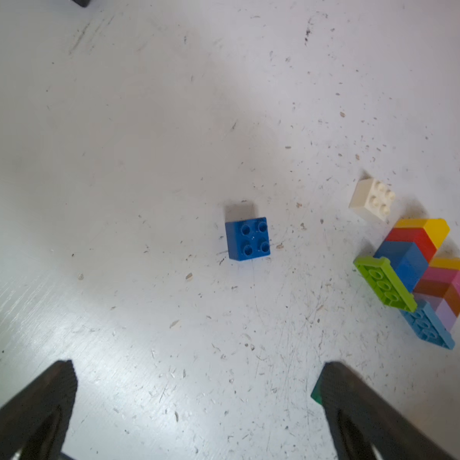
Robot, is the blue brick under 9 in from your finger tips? Yep
